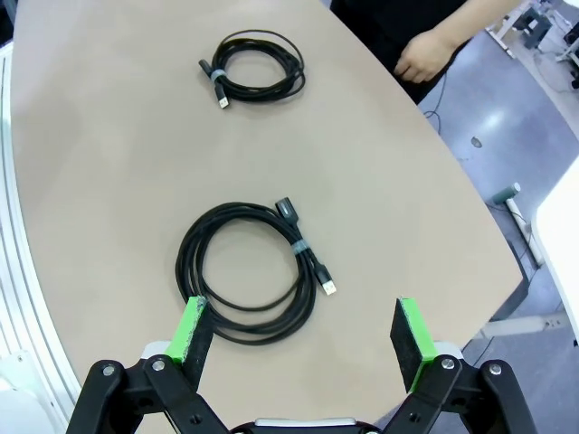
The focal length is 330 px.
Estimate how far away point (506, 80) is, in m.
2.013
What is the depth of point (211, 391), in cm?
31.1
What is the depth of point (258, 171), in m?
0.400
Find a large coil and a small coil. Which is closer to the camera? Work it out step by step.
Large coil: pixel (249, 285), depth ≈ 35.5 cm
Small coil: pixel (255, 68), depth ≈ 45.4 cm
Compare the depths: 35.5 < 45.4
Closer to the camera: large coil
